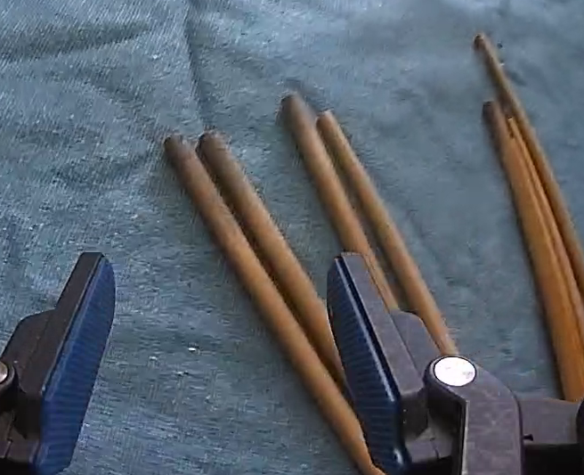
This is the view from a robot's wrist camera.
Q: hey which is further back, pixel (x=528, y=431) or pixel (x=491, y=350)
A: Farther: pixel (x=491, y=350)
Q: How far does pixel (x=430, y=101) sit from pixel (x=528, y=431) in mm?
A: My estimate is 183 millimeters.
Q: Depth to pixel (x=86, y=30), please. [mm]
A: I'd estimate 175 millimeters.
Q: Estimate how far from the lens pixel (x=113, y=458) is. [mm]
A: Maybe 140 millimeters.
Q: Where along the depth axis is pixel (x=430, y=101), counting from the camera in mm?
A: 231 millimeters.
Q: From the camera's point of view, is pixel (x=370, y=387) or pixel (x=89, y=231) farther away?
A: Pixel (x=89, y=231) is farther.
